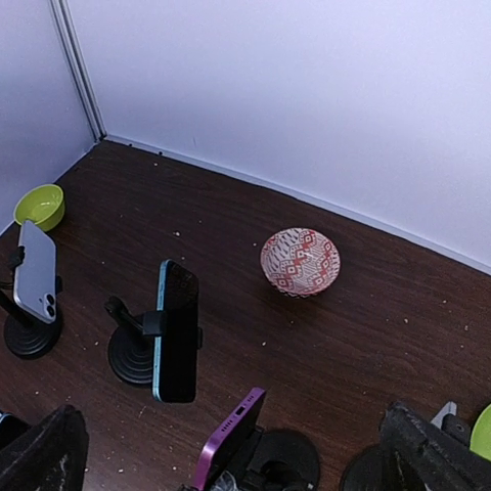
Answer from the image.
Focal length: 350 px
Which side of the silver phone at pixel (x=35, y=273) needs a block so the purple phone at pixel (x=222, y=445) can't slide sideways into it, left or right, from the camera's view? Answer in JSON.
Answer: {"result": "right"}
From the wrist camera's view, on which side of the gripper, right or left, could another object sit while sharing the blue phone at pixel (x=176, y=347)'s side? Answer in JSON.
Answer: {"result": "left"}
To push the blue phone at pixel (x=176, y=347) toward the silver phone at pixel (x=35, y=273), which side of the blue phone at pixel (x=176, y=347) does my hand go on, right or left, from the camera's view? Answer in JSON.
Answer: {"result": "right"}
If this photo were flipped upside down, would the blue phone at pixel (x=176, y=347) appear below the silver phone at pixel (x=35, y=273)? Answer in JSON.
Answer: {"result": "no"}
